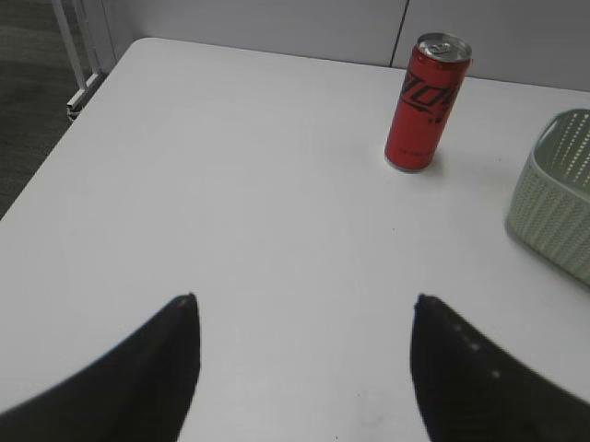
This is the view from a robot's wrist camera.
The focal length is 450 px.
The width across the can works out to 5.5 centimetres.
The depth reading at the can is 46.1 centimetres.
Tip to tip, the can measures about 14.9 centimetres.
